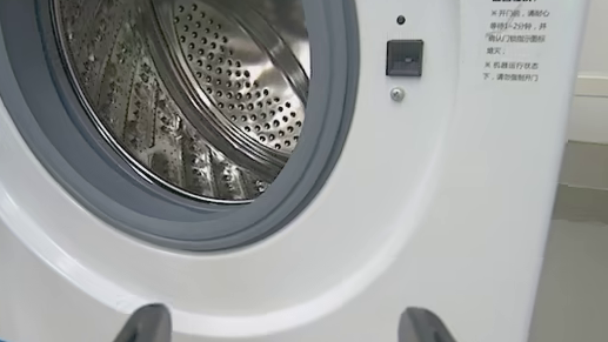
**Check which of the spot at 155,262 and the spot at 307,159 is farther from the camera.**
That's the spot at 155,262.

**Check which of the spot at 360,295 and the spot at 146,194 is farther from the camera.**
That's the spot at 146,194.

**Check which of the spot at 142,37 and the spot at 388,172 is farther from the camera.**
That's the spot at 142,37.

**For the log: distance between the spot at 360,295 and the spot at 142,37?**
I'd say 44.2 centimeters.

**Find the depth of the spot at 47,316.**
Its depth is about 58.1 centimeters.

